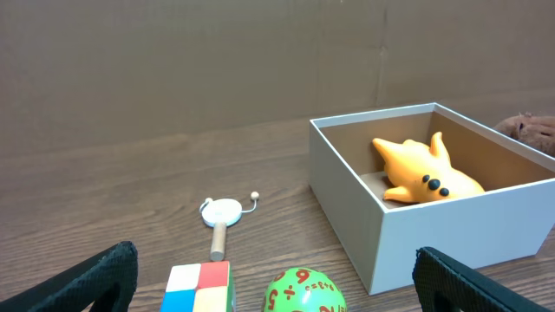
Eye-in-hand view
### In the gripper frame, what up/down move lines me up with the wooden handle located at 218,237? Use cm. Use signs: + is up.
-15

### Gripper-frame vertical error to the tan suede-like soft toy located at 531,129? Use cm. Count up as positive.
-4

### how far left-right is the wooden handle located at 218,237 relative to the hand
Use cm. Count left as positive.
7

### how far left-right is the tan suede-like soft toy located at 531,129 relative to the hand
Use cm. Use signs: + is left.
-30

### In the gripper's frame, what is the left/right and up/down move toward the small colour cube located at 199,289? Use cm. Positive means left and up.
6, -12

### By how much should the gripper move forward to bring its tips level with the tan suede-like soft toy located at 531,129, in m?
0.24

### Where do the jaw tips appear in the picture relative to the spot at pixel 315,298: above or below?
Above.

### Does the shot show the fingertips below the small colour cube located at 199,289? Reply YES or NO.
NO.

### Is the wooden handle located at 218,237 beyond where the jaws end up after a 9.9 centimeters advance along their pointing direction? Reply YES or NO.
YES.

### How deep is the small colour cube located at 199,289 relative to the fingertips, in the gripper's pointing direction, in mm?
82

